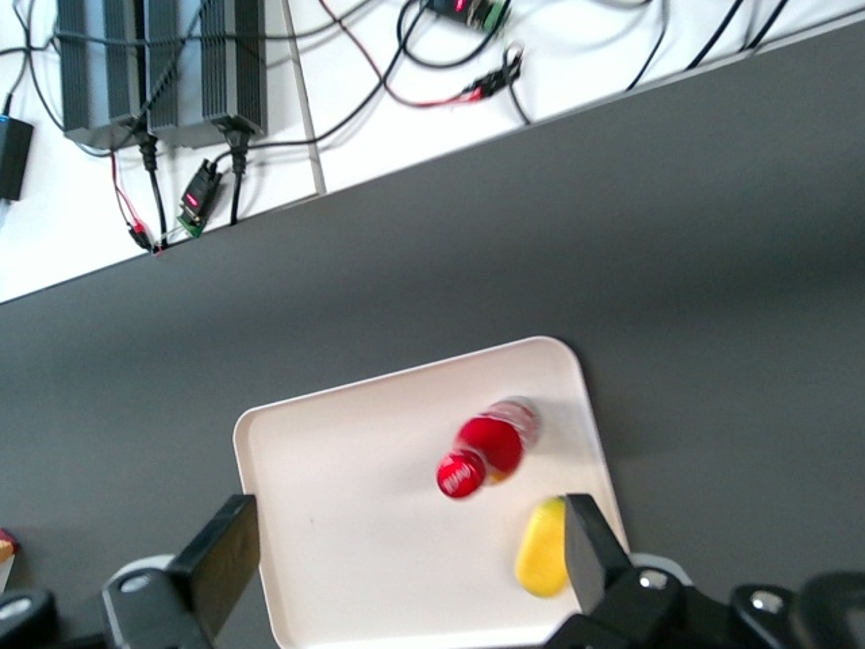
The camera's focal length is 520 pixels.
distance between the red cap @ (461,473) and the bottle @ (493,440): 4.1 centimeters
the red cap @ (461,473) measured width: 3.4 centimeters
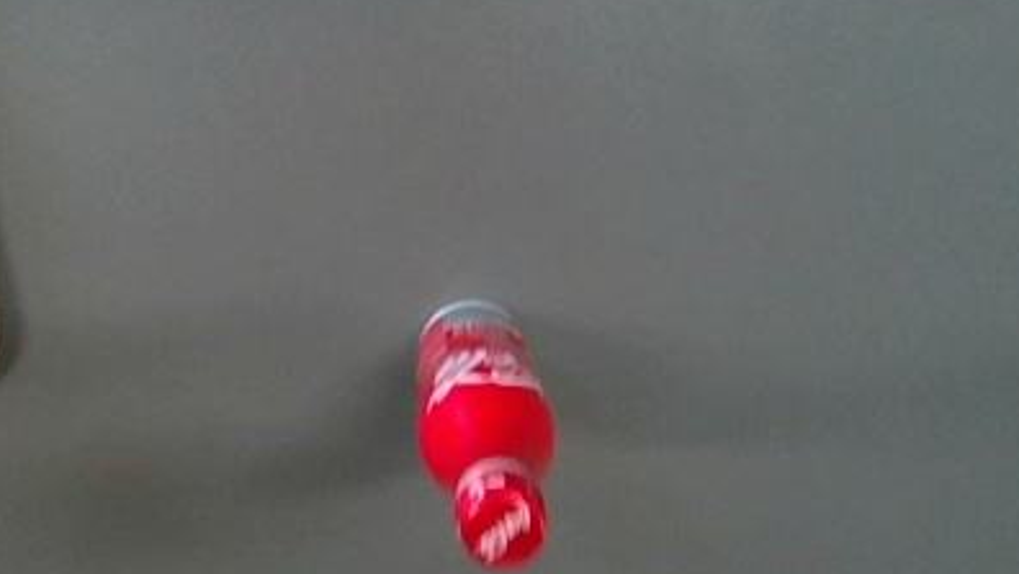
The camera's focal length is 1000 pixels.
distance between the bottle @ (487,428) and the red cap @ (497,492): 3.1 centimeters
